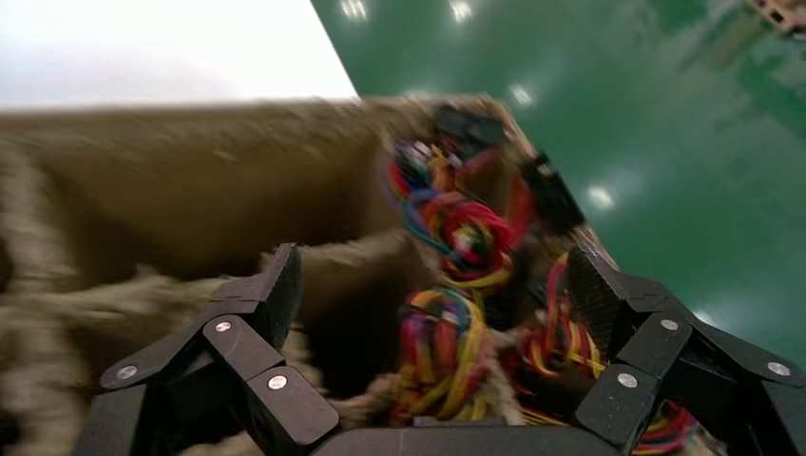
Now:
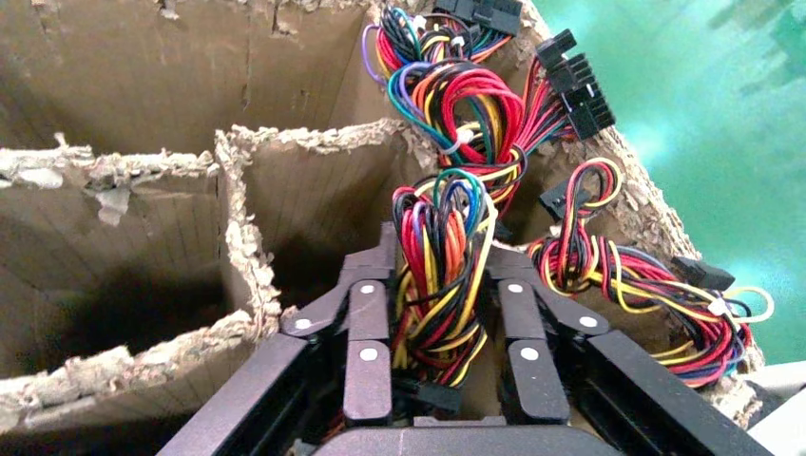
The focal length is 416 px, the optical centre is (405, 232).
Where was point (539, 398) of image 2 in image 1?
on the gripper
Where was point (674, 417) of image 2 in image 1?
on the gripper
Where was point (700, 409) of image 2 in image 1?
on the gripper
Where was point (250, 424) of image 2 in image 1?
on the gripper
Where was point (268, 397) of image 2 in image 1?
on the gripper
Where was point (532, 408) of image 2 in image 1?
on the gripper
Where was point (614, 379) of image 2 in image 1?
on the gripper
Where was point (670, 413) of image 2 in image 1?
on the gripper
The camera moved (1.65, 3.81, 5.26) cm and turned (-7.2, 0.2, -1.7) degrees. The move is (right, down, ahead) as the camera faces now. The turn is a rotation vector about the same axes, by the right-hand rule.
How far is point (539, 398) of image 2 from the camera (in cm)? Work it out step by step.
In image 1: it moves with the camera, so can't triangulate
Estimated depth ~ 7.4 cm
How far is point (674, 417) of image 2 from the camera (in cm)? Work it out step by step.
In image 1: it moves with the camera, so can't triangulate
Estimated depth ~ 7.0 cm
